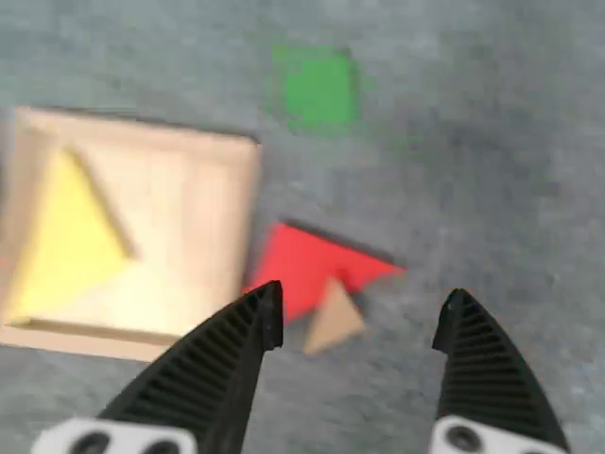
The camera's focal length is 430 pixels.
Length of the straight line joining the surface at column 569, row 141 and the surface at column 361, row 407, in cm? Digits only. 18.6
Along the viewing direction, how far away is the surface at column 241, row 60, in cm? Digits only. 22.5
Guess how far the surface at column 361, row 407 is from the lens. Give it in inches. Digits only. 9.4
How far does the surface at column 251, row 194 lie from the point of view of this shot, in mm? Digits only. 226
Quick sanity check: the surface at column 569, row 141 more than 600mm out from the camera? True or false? False.
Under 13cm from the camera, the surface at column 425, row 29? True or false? False.
